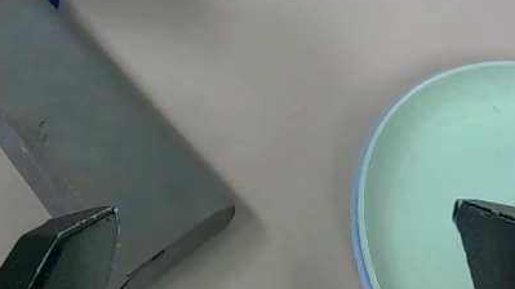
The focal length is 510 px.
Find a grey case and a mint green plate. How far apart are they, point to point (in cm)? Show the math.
Grey case: pixel (84, 138), depth ~ 21.5 cm
Mint green plate: pixel (483, 132), depth ~ 25.0 cm
Offset across the image ~ 18.6 cm
Depth offset = 25.0 - 21.5 = 3.5 cm
Total distance = sqrt(offset across the image**2 + depth offset**2) = sqrt(18.6**2 + 3.5**2) = 18.9 cm
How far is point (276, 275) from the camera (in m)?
0.216
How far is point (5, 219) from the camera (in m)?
0.221
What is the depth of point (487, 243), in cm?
9.0
